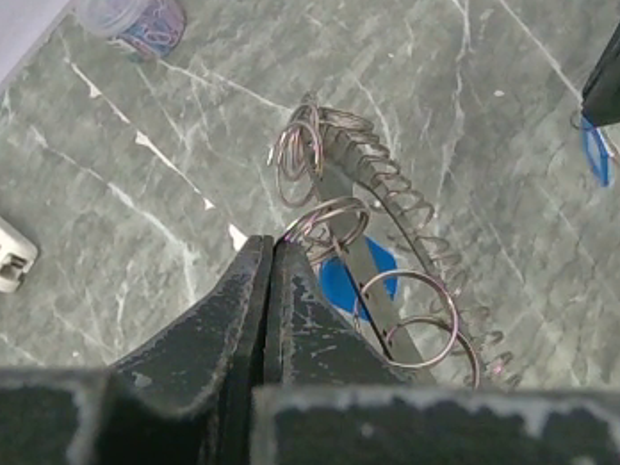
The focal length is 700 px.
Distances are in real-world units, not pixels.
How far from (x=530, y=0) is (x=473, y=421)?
413 millimetres

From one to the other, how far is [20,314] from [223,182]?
179 mm

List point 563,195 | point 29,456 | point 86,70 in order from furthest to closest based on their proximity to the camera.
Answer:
point 86,70
point 563,195
point 29,456

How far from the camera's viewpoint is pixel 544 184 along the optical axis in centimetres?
36.8

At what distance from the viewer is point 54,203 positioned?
51.8 centimetres

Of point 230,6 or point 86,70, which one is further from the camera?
point 86,70

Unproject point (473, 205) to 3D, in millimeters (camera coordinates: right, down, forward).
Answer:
(89, -15, 381)

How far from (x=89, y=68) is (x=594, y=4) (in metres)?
0.373

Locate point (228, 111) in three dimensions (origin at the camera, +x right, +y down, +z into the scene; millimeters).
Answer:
(-55, -83, 473)

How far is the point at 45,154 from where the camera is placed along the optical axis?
53.8 cm

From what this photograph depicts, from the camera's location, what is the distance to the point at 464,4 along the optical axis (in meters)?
0.419

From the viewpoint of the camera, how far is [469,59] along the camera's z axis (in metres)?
0.407

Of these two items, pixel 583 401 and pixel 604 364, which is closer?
pixel 583 401

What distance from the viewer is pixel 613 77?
24.0 centimetres

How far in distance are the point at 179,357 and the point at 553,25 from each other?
1.206 ft

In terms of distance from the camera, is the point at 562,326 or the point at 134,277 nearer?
the point at 562,326

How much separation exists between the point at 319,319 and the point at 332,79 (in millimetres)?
363

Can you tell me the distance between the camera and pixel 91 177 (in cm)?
50.9

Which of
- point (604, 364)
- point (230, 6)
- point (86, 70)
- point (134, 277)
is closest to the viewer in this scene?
point (604, 364)

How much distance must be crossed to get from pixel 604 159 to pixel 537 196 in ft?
0.127

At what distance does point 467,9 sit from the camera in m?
0.416

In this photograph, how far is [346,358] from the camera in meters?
0.085

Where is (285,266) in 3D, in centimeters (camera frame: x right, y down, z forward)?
(-0.4, 0.6, 12.1)
